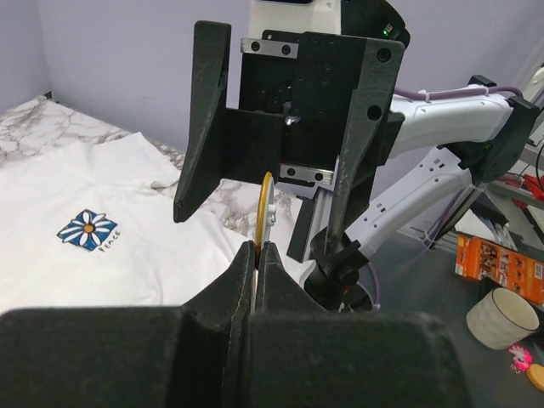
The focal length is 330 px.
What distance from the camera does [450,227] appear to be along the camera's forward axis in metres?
0.784

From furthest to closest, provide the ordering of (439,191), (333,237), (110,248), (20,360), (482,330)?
(482,330), (110,248), (439,191), (333,237), (20,360)

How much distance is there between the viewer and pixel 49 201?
0.595 m

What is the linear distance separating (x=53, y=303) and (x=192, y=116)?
42.6 centimetres

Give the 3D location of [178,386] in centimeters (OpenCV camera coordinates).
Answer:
(-1.1, 2.0, 3.7)

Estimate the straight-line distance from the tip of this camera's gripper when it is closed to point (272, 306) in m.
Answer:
0.071

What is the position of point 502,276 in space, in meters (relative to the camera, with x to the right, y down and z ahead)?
(0.518, 0.156, 0.747)

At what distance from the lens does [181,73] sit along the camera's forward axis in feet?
2.512

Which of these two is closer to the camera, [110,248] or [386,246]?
[110,248]

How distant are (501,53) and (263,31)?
63.0cm

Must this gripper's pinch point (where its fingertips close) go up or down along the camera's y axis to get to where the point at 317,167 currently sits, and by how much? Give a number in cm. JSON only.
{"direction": "up", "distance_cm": 4.7}

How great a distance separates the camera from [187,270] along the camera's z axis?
56.9 cm

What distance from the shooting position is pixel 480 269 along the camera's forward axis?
74.9cm

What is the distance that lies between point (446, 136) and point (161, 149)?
634 millimetres

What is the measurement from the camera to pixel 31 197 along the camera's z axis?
0.590 m

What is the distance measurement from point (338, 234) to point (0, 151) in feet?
2.504

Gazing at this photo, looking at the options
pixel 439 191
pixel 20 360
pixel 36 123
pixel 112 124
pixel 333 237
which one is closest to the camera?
pixel 20 360

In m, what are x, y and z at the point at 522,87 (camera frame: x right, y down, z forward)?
(0.489, -0.238, 0.649)

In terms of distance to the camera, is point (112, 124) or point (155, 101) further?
point (112, 124)

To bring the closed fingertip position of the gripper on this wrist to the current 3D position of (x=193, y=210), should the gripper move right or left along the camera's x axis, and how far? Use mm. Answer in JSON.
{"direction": "left", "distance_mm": 38}

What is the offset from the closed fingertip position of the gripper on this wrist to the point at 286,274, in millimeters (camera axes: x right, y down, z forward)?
(10, 2, -46)

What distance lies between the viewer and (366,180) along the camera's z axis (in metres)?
0.218

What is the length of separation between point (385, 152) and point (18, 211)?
59.7cm

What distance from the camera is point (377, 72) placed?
18.5cm

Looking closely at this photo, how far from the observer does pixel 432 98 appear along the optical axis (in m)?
0.384

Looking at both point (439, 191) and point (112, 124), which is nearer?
point (439, 191)

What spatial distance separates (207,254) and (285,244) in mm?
165
